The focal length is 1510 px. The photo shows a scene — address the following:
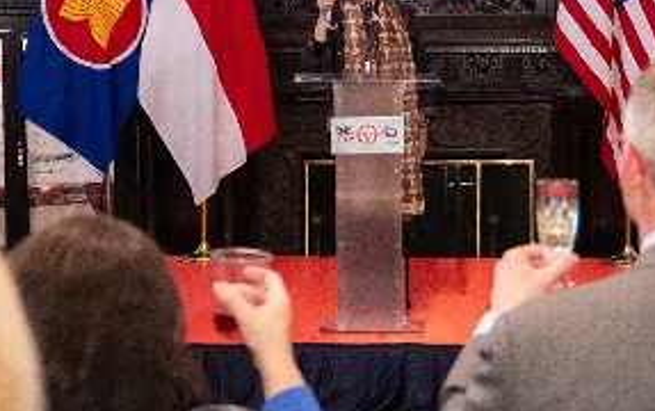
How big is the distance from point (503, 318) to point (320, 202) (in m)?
6.01

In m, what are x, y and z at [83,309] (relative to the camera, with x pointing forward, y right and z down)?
(1.68, -0.27, 0.11)

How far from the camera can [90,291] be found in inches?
66.4

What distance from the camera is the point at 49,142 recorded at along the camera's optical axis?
8.27 meters

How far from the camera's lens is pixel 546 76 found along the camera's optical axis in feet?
25.6

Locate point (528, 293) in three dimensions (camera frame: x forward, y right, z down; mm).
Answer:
(2034, 272, 119)

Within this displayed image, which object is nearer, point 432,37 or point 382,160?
point 382,160

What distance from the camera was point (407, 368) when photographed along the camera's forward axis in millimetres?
4844

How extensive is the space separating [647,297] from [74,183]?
6767 mm

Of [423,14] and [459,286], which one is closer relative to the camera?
[459,286]

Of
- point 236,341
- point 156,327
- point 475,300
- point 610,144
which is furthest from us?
point 610,144

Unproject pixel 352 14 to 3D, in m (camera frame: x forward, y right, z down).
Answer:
(5.60, 0.09, -0.71)

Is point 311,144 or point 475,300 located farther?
point 311,144

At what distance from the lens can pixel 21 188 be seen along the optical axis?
8147 mm

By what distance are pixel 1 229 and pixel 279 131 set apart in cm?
167

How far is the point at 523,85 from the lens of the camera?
25.5ft

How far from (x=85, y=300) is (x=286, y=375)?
277 mm

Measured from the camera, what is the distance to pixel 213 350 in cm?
487

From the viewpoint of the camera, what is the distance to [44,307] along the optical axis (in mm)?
1683

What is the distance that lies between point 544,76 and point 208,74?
2145 mm

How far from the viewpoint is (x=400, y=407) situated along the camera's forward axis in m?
4.89

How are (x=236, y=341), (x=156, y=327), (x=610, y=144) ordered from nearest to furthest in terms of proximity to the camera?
1. (x=156, y=327)
2. (x=236, y=341)
3. (x=610, y=144)

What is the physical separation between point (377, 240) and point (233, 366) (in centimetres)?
61
